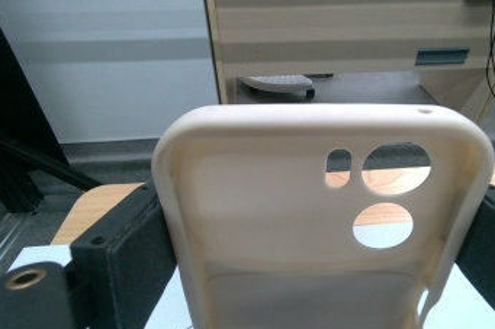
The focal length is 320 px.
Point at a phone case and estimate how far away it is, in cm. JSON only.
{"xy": [289, 286], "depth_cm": 9.5}
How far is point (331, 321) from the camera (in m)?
0.105
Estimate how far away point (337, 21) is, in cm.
116.5
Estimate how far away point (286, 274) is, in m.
0.093
